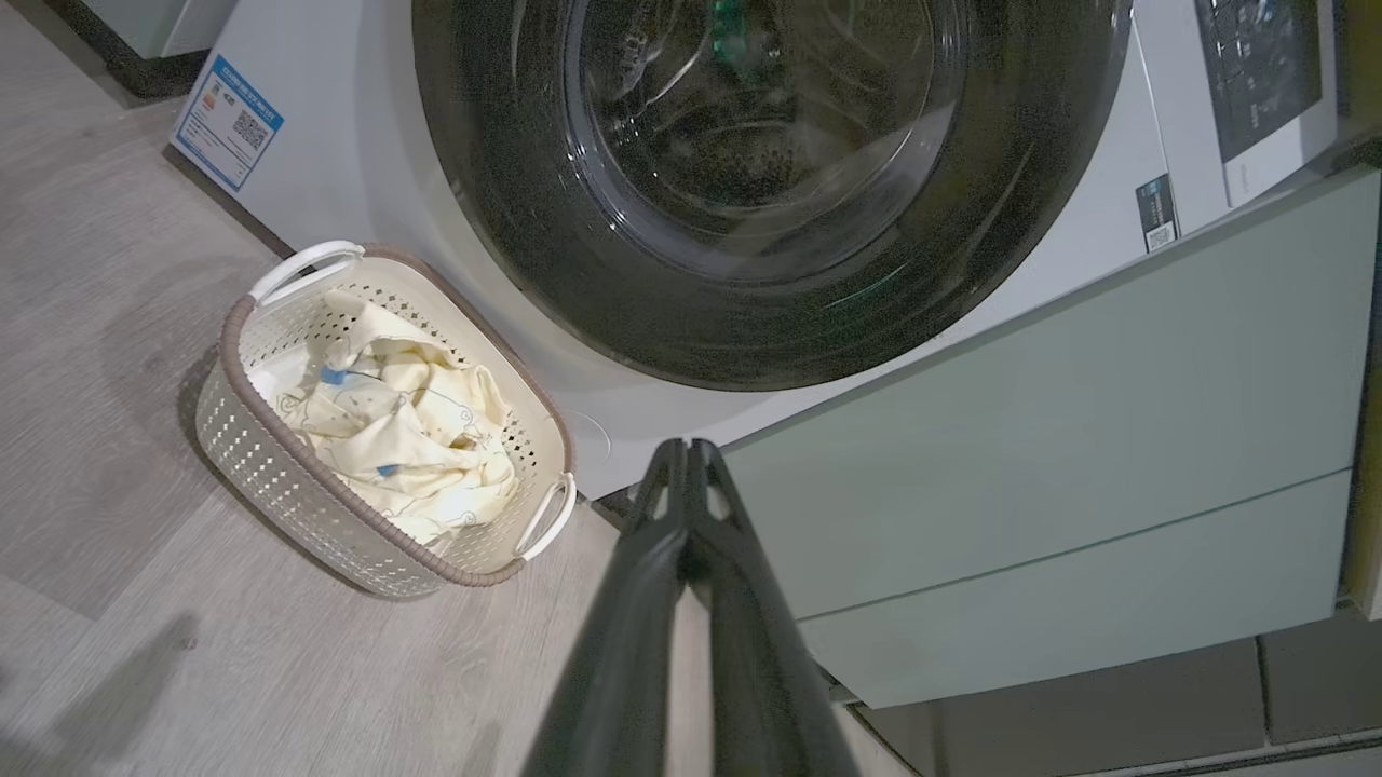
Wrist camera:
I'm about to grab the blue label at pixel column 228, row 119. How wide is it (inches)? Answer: 3.0 inches wide.
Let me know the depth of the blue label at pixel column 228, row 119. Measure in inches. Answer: Estimated at 17.5 inches.
